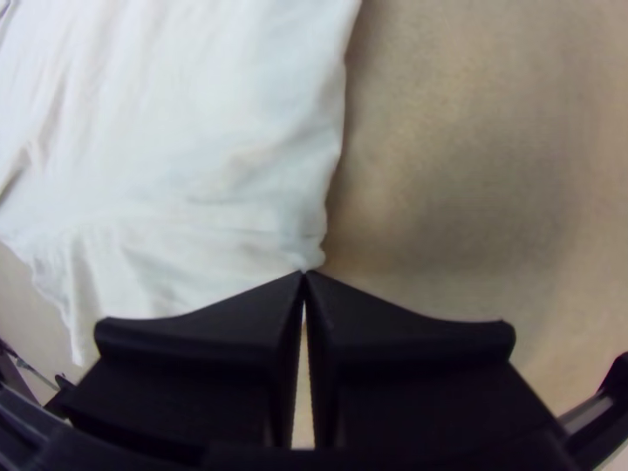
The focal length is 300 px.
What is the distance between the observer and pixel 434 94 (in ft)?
0.32

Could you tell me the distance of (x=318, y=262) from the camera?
0.393ft

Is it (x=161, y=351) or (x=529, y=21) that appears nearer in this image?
(x=161, y=351)

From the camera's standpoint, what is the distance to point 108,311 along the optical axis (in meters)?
0.15

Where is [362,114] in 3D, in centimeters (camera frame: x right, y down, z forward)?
(1.8, -4.5, 10.5)

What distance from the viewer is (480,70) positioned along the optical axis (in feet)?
0.30

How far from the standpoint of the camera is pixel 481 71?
9.2 cm

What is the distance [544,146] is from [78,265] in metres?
0.26

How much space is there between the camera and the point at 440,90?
97 millimetres

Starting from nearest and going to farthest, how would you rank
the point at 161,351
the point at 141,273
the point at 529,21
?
the point at 161,351 < the point at 529,21 < the point at 141,273

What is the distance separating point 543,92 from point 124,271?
0.731ft

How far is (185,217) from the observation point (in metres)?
0.12

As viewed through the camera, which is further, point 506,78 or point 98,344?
point 506,78

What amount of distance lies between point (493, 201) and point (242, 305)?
103mm

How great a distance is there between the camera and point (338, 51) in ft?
0.30

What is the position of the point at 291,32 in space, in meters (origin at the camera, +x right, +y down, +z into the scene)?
(-0.008, -0.077, 0.095)

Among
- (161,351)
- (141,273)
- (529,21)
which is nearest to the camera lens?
(161,351)

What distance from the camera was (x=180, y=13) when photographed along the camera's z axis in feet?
0.32

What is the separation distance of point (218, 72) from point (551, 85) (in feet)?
0.48

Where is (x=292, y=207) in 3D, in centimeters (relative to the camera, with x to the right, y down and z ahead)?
(-0.8, -1.1, 11.2)

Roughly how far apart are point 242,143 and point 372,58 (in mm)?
60

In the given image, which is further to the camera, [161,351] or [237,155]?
[237,155]

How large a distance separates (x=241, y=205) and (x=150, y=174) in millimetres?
49
